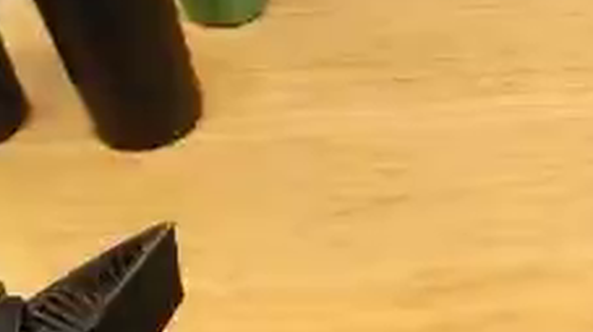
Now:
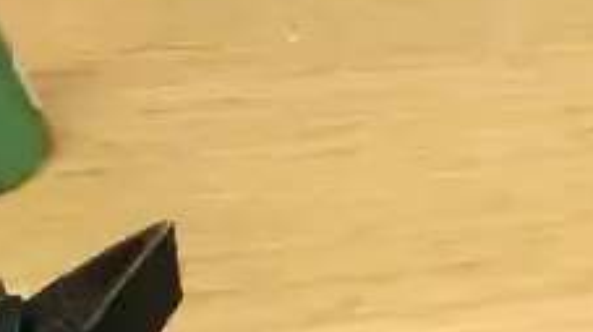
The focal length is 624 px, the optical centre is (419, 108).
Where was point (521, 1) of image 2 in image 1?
out of view
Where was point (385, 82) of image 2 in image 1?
out of view
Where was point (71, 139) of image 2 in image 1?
out of view
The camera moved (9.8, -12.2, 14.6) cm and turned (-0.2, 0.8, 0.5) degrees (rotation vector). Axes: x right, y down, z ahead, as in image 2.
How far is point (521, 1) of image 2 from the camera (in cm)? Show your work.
Same point in image 1: out of view, so can't triangulate
Depth ~ 57.1 cm
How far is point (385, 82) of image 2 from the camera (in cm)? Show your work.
Same point in image 1: out of view, so can't triangulate
Depth ~ 47.4 cm
